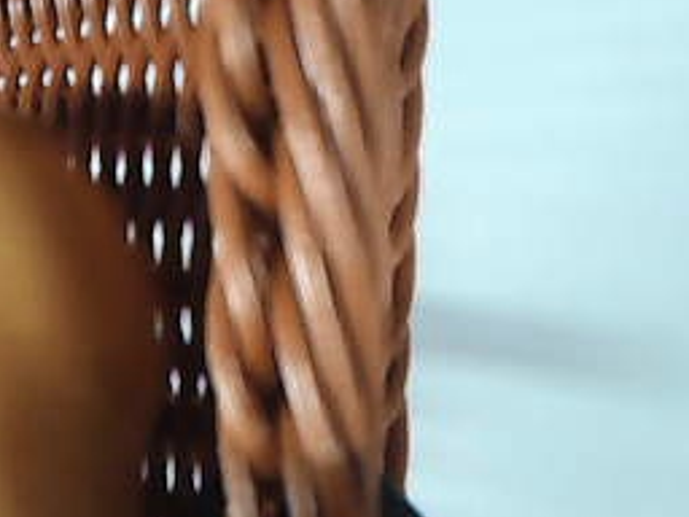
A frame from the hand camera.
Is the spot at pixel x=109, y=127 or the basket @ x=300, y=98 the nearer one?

That's the basket @ x=300, y=98.

